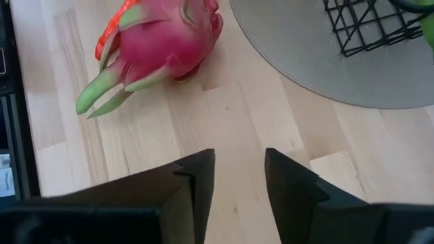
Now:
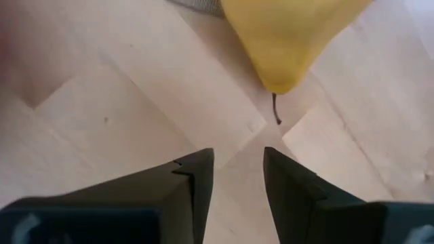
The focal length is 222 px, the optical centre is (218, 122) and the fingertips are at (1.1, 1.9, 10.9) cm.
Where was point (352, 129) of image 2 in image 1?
[362, 181]
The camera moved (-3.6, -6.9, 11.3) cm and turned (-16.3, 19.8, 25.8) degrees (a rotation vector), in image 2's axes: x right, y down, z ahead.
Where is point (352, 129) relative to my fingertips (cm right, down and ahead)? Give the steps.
Same point in image 1: (362, 181)
Lens distortion: small
Without the rotation = (362, 181) rotated by (16.3, -19.8, -25.8) degrees = (268, 71)
Shift in x = 268 − 352 = -84 px
Pixels from centre = 268 − 218 = 50 px
Depth = (focal length × move right − pixels from centre × move ahead) / shift = (222 × (-3.6) − 50 × 11.3) / (-84) = (-799.2 − 565) / (-84) = -1364.2 / (-84) = 16.2 cm
Right of the camera = (x − centre x) × depth / focal length = (352 − 218) × 16.2 / 222 = 9.8 cm
Down from the camera = (y − centre y) × depth / focal length = (129 − 122) × 16.2 / 222 = 0.5 cm
From the fingertips = (right, down, depth) − fingertips = (9.8, 0.5, 16.2) − (1.1, 1.9, 10.9) = (8.7, -1.4, 5.3) cm
Between the fingers? no
